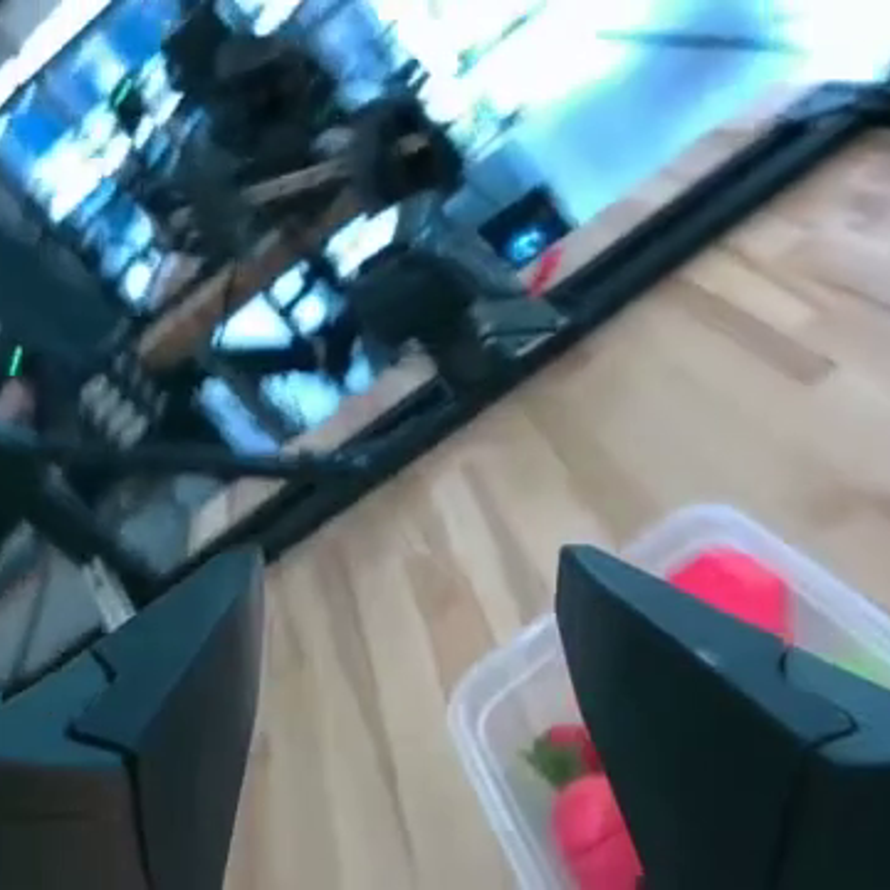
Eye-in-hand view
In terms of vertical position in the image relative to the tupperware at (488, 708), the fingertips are further up.
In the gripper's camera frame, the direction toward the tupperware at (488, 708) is down.
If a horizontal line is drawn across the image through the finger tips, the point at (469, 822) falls below it.
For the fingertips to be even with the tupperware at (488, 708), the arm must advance 22.7 cm.
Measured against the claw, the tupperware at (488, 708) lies right.
